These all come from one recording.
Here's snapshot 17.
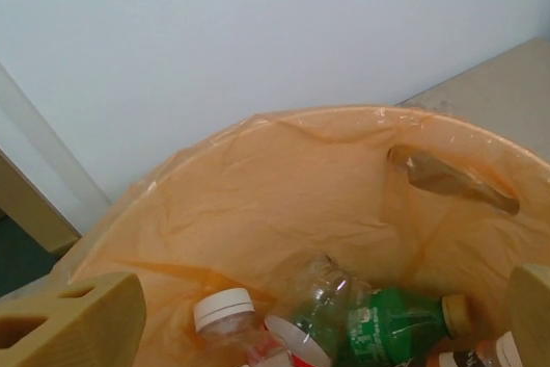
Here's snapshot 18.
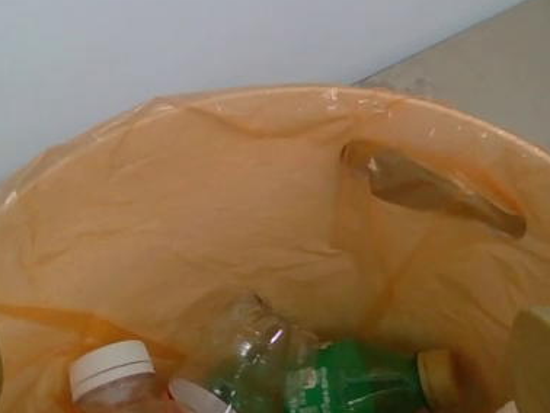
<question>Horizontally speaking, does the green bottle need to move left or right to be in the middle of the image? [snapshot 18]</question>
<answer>Left</answer>
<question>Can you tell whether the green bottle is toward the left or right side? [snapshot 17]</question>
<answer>Right</answer>
